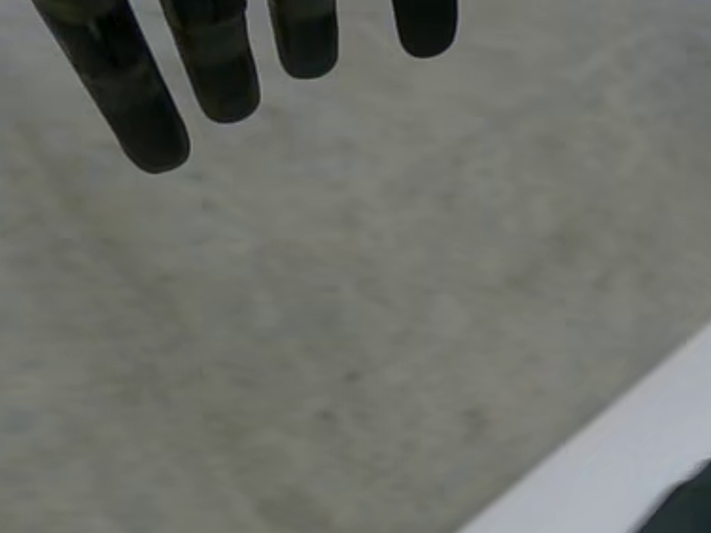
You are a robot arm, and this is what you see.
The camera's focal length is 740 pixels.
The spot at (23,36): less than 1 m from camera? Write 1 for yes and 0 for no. 1
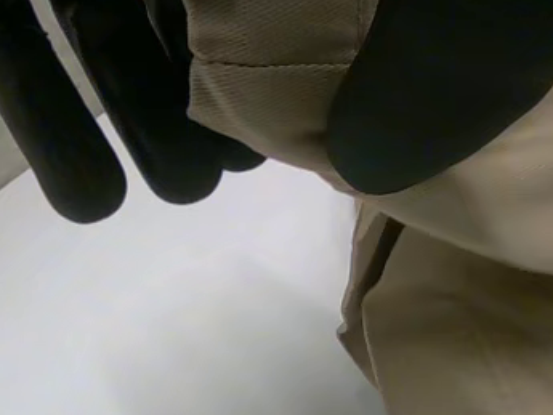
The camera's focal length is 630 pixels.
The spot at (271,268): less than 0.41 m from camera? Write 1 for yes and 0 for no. 1
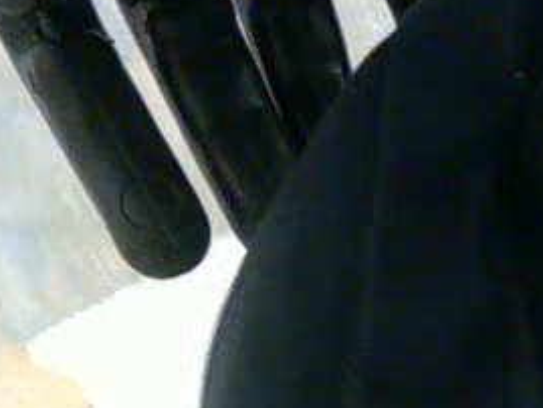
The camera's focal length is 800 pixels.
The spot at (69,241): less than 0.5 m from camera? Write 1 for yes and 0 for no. 0
